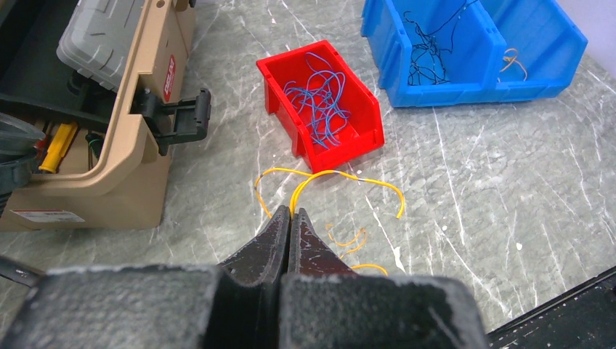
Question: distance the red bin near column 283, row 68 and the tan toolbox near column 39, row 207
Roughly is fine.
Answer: 34 cm.

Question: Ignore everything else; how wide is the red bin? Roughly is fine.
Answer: 13 cm.

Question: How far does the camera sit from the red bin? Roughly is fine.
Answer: 47 cm.

